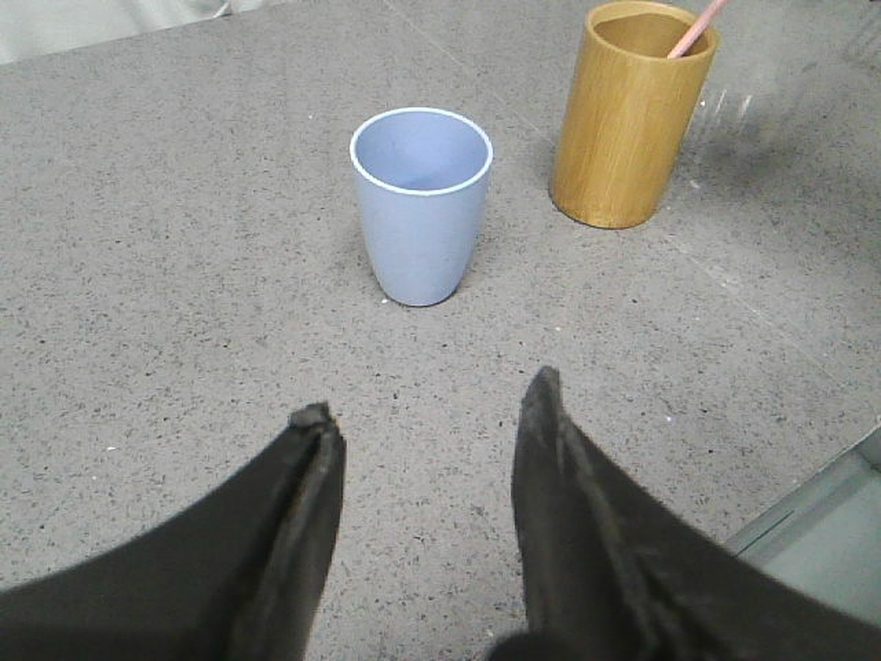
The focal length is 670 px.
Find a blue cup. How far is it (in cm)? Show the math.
Position in the image: (420, 159)
Edges: (421, 108), (421, 305)
Span in the image = 305 - 108 = 197 px
Real span ≈ 11.9 cm
Depth = focal length × real span / span in the image = 670 × 11.9 / 197 = 40.5 cm
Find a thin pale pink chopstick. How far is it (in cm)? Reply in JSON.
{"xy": [702, 24], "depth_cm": 42.6}
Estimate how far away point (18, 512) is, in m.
0.34
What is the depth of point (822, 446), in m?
0.38
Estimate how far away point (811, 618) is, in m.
0.06
